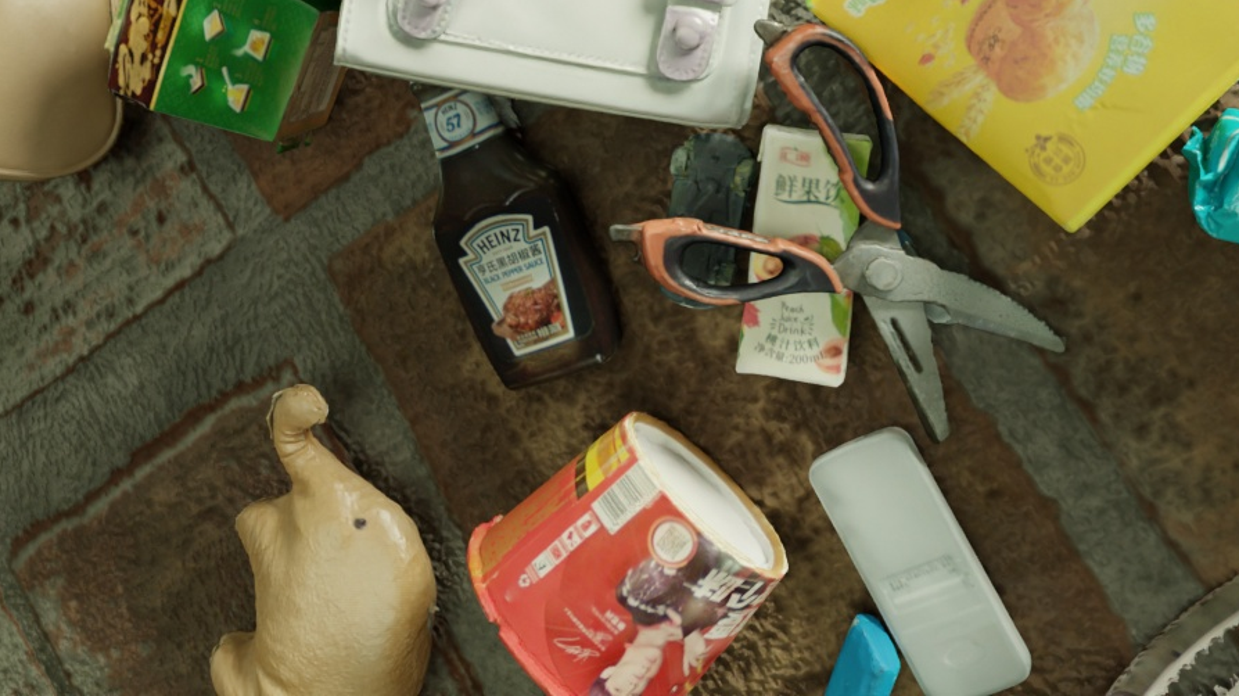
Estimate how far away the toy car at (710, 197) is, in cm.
65.4
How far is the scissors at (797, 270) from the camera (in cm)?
58.6
